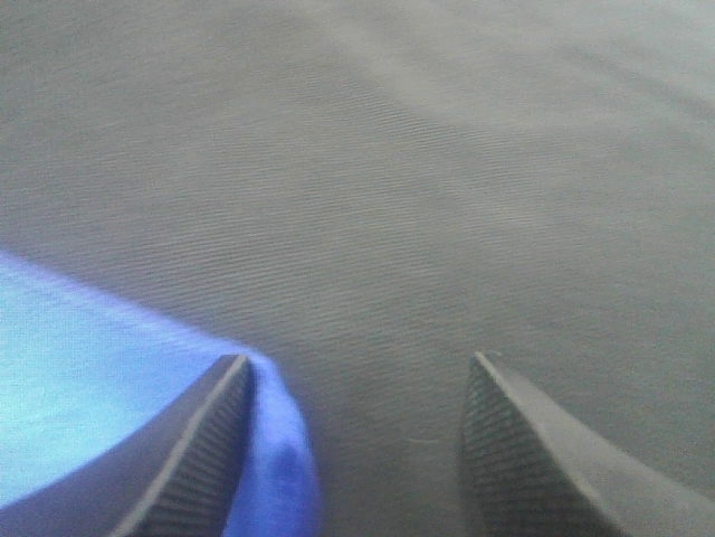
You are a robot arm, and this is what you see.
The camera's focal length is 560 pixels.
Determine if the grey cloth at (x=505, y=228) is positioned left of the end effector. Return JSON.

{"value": false}

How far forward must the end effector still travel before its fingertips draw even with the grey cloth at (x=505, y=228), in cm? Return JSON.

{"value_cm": 9.7}

